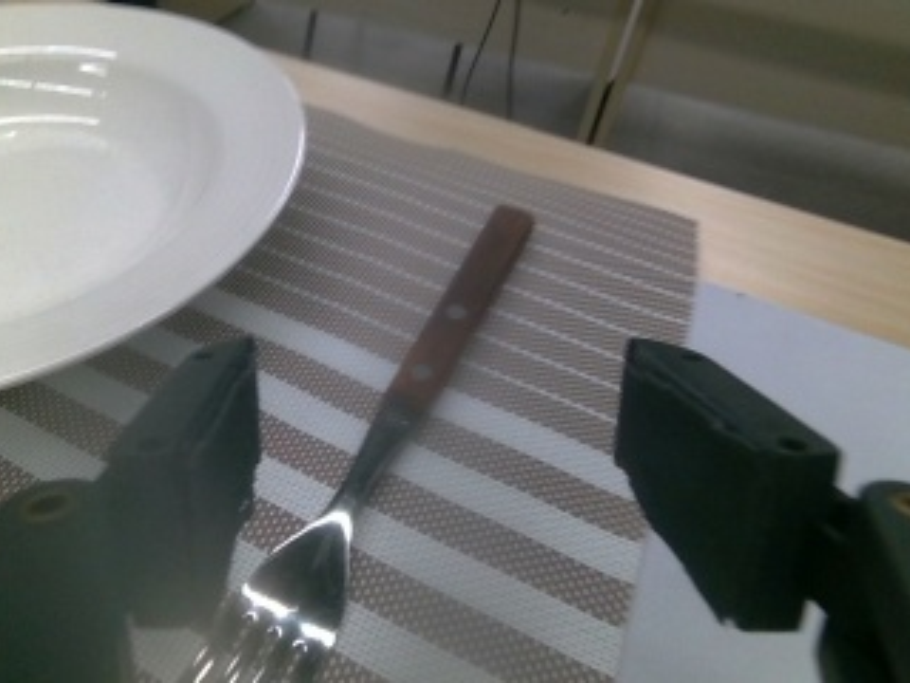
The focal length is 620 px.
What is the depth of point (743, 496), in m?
0.072
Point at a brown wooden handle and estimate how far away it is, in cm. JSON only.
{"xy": [427, 365], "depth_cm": 18.5}
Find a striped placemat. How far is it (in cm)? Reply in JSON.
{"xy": [501, 522], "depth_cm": 15.6}
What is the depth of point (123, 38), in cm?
25.3
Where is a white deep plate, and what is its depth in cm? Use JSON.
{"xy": [44, 152], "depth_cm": 24.0}
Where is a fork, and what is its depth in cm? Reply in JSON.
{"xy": [277, 621], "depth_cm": 13.8}
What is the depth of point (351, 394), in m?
0.180
